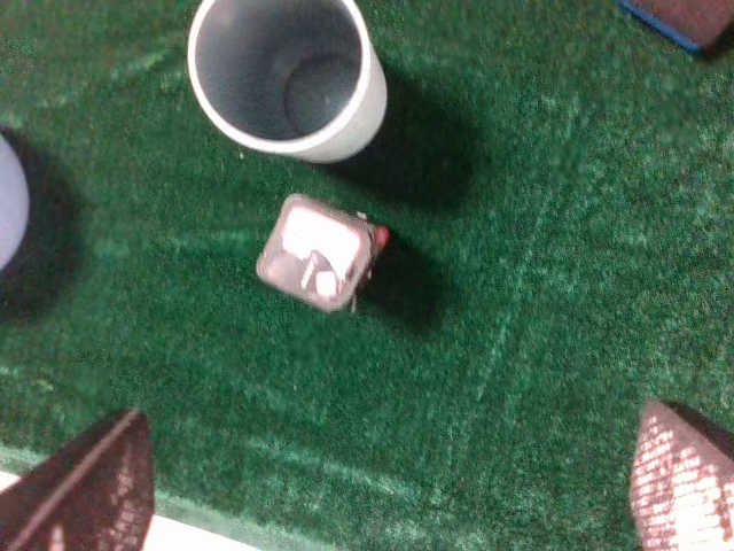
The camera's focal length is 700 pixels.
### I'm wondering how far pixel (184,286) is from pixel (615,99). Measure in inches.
10.0 inches

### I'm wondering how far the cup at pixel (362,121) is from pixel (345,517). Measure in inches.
8.8 inches

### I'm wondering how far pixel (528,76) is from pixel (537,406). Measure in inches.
6.9 inches

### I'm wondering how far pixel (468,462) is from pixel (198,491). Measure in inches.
6.1 inches

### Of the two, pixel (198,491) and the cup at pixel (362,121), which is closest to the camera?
the cup at pixel (362,121)

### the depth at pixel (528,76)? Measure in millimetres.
365 millimetres

